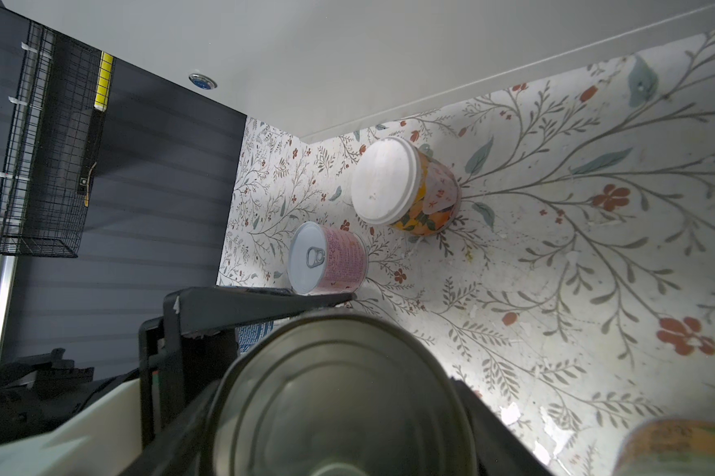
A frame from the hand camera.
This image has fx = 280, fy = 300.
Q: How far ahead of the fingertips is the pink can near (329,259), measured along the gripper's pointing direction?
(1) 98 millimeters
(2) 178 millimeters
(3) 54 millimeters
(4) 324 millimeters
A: 2
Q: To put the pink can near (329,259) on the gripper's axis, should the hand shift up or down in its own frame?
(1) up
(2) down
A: 2
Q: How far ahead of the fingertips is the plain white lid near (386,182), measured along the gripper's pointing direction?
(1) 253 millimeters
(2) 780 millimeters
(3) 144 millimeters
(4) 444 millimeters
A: 3
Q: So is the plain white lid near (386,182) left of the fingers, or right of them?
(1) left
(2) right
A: 2
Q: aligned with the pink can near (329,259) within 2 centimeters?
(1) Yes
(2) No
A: 2
